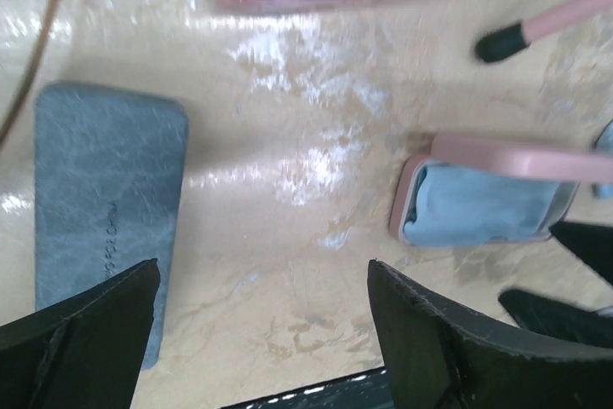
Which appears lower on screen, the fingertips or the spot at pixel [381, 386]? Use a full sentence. The spot at pixel [381, 386] is lower in the 2D image.
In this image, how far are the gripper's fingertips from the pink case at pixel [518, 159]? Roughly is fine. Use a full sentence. The gap between the jaw tips and the pink case at pixel [518, 159] is about 137 millimetres.
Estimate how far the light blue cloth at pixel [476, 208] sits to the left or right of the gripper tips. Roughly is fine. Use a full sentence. Centering the tool tip on the light blue cloth at pixel [476, 208] calls for a sideways translation of 161 millimetres right.
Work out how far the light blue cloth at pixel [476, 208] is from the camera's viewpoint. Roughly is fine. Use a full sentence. The light blue cloth at pixel [476, 208] sits 287 millimetres from the camera.
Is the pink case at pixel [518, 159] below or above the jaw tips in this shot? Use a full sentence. In the shot, the pink case at pixel [518, 159] is above the jaw tips.
